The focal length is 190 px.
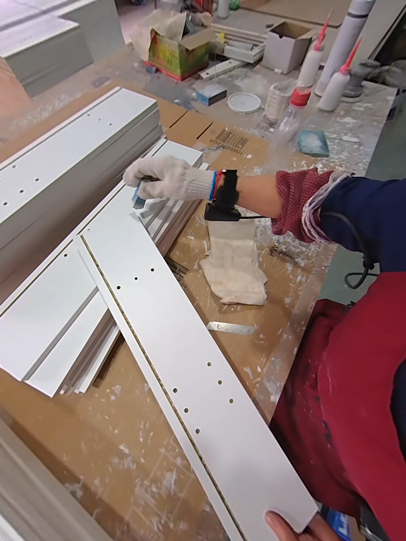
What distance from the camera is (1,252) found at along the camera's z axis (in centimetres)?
34.2

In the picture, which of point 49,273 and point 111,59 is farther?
point 111,59

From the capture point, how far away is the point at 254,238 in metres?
0.480

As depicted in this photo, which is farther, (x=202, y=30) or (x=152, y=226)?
(x=202, y=30)

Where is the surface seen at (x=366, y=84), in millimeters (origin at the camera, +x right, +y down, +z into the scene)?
(651, -741, 733)

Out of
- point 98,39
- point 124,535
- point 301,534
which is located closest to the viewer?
point 301,534

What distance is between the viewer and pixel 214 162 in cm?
58.7

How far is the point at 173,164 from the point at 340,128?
0.738 m

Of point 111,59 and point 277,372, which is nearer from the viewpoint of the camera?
point 277,372

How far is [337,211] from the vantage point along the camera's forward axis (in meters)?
0.250

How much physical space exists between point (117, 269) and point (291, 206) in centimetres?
30.8

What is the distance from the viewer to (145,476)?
0.305 metres

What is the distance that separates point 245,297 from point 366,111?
90.7 centimetres

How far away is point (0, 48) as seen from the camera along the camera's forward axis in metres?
1.129

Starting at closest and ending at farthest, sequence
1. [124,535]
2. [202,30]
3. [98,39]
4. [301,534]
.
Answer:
[301,534], [124,535], [202,30], [98,39]

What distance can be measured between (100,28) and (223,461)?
2.250 metres

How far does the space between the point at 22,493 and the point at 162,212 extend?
0.477m

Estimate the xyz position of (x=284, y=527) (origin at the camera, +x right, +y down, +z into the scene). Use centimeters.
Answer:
(10.9, 34.3, 25.1)

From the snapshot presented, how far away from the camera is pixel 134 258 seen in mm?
341

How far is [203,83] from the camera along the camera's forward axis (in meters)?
0.751

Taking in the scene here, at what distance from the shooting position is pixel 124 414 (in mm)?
337

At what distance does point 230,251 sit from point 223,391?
28.5 cm

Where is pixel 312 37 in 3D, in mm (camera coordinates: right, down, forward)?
(444, -943, 745)
